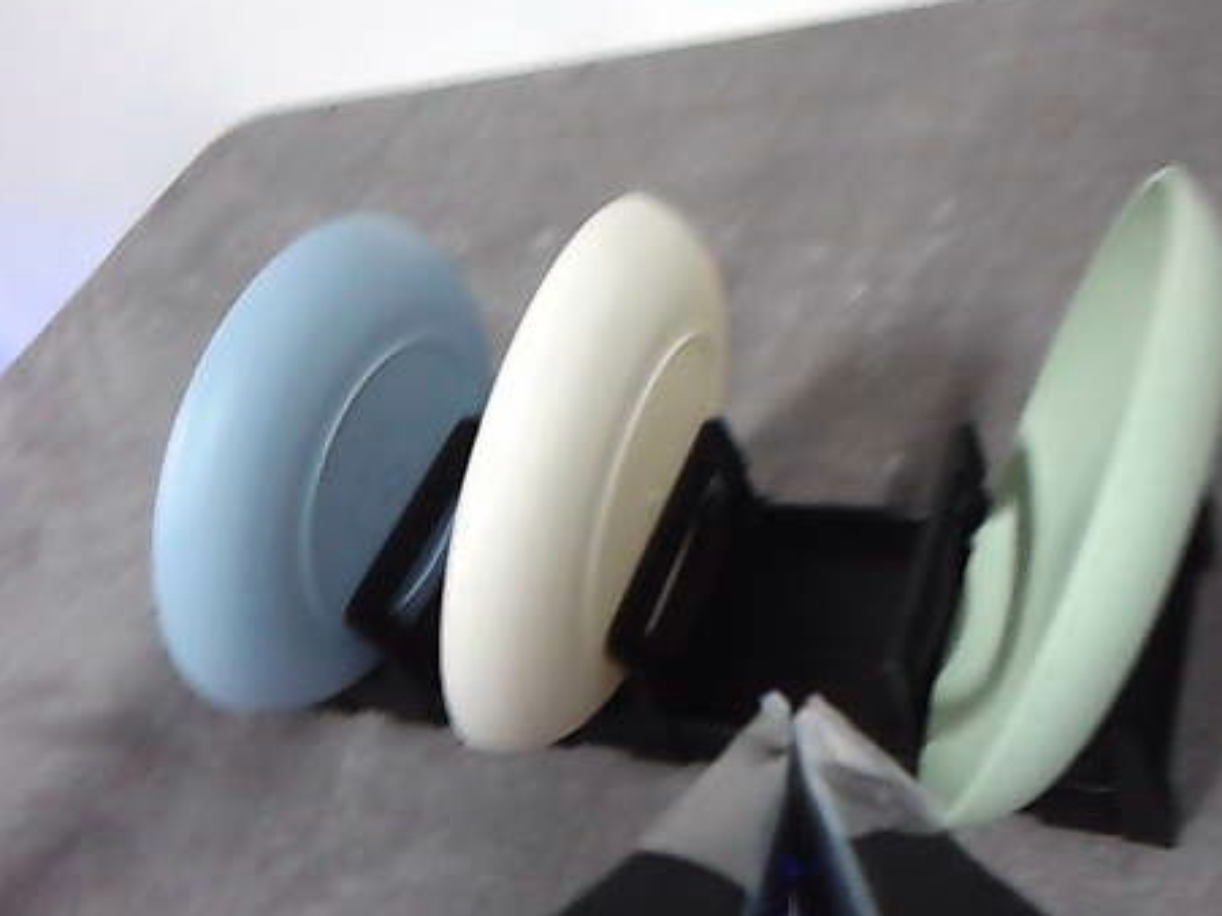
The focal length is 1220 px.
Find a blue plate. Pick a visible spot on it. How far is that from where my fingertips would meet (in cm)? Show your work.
Where the fingertips would meet: at (795, 738), depth ≈ 13.4 cm
Blue plate: at (345, 364), depth ≈ 42.7 cm
Ahead = object depth - fingertip depth = 42.7 - 13.4 = 29.3 cm
Right of the fingertips ≈ -15.7 cm
Down from the fingertips ≈ -7.4 cm
Total distance = √(ahead² + right² + down²) = √(29.3² + (-15.7)² + (-7.4)²) = 34.1 cm
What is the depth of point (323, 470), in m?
0.43
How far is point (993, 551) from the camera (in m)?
0.45
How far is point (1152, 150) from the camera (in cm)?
58.9
